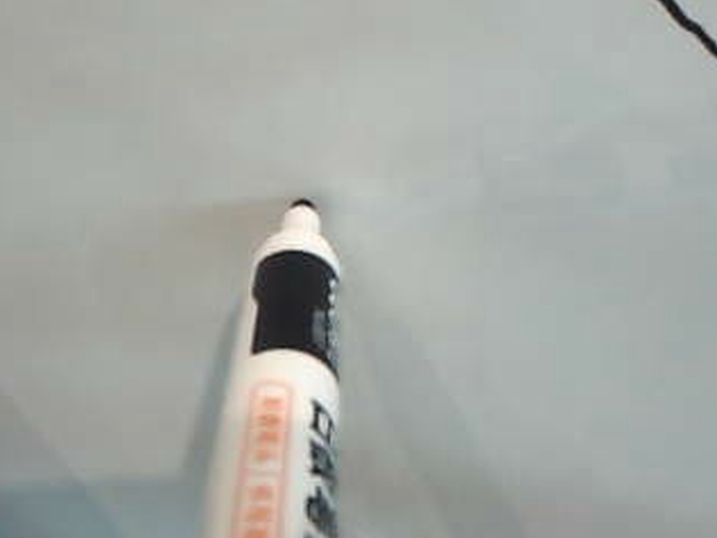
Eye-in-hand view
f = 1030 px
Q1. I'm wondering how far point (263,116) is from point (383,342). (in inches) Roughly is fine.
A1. 2 in

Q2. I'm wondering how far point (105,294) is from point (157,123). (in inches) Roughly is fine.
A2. 2 in

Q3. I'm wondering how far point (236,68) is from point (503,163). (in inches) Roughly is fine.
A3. 2 in

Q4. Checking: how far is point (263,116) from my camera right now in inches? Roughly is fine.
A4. 7 in

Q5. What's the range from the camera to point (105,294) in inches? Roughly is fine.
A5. 10 in

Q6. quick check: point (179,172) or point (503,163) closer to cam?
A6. point (503,163)

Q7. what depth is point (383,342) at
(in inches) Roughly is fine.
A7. 8 in

